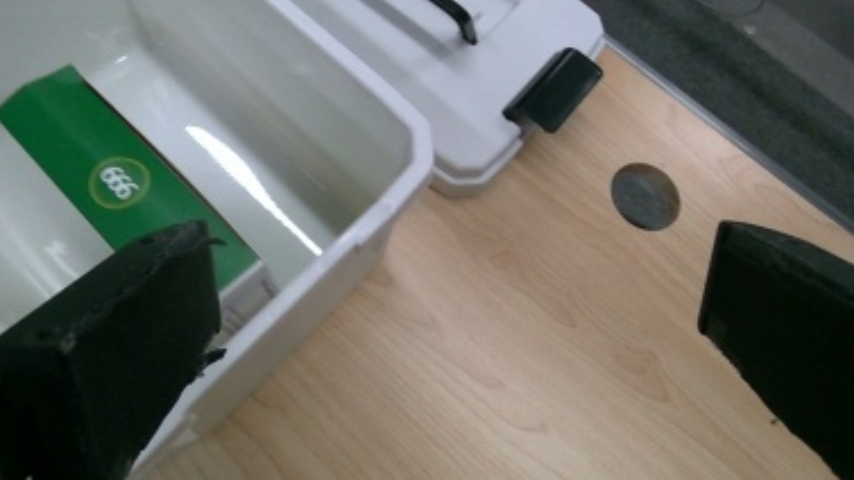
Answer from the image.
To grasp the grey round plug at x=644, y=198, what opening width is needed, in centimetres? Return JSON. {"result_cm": 4.7}
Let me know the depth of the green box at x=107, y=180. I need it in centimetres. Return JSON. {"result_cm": 14.3}
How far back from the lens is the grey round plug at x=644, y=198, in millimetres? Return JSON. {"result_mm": 330}
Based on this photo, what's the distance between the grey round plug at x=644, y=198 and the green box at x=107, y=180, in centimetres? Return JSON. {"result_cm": 30.6}
